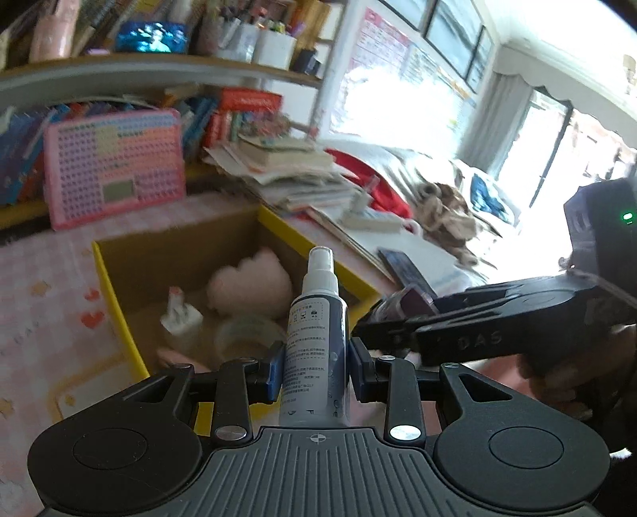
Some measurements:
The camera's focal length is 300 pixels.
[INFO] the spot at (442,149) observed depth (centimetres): 251
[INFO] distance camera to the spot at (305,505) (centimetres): 4
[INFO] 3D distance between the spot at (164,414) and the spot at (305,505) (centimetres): 4
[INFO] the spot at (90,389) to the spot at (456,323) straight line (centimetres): 35
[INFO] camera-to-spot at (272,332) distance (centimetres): 35
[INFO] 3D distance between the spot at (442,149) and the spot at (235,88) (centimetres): 241
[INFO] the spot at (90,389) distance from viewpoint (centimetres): 24
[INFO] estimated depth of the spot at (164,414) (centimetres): 6
